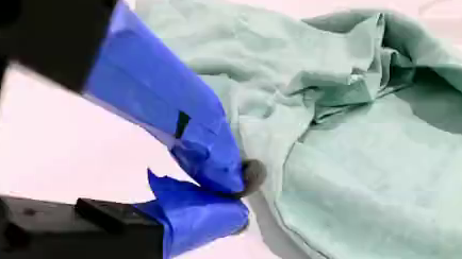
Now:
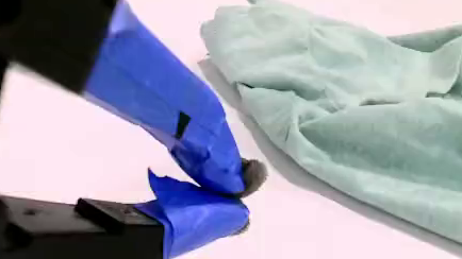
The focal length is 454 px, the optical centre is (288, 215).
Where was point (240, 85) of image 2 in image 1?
hidden
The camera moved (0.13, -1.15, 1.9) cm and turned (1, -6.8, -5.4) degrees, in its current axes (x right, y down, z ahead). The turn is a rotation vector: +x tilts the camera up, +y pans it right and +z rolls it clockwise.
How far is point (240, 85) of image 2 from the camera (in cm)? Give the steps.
In image 1: hidden, so can't triangulate
Estimated depth ≈ 24.1 cm
